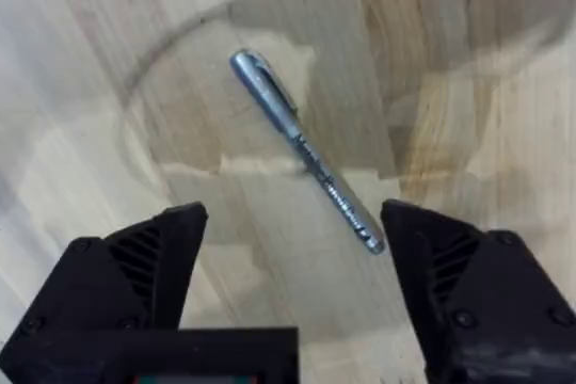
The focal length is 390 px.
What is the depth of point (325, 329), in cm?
28.2
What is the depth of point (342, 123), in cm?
21.0
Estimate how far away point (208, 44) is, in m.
0.20
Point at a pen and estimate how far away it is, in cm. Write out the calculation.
Position in the image: (305, 149)
Endpoints: (238, 51), (385, 246)
Size in the image = √((385 − 238)² + (246 − 51)²) = 244 px
True size ≈ 14.0 cm
Distance from the camera = focal length × true size ÷ size in the image = 390 × 14.0 ÷ 244 = 22.4 cm
